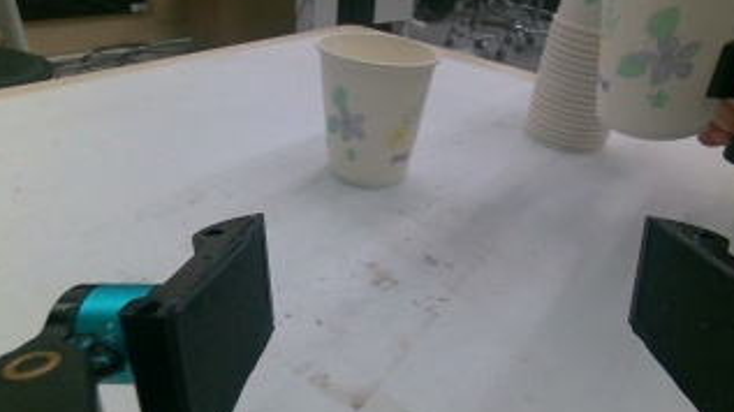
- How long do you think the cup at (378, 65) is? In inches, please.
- About 4.0 in.
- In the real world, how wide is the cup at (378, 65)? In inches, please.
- It measures about 2.3 in.
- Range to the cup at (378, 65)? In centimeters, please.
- Roughly 27.0 cm.
